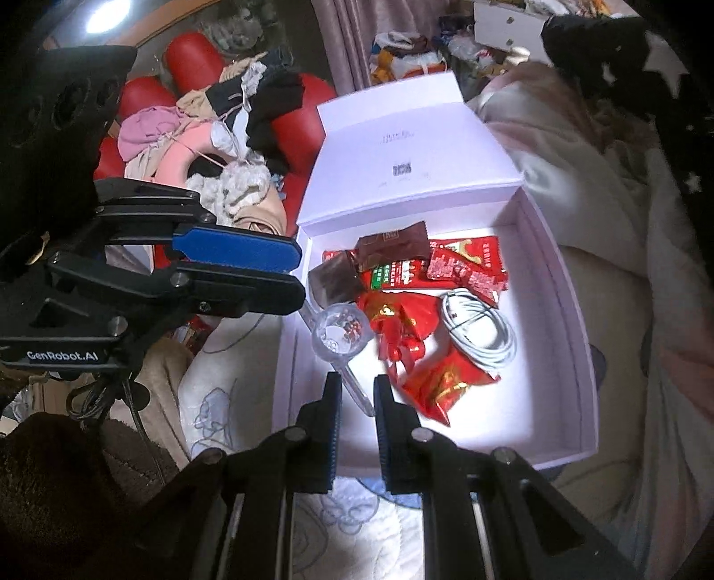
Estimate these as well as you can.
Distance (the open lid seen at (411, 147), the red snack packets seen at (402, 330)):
8.1 inches
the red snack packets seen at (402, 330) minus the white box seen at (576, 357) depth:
2.7 inches
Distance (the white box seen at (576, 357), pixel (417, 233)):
6.9 inches
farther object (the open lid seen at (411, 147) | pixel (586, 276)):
the open lid seen at (411, 147)
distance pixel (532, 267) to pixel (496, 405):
5.0 inches
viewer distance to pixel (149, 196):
4.2 inches
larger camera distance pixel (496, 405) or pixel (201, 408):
pixel (201, 408)
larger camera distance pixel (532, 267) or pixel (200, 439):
pixel (200, 439)
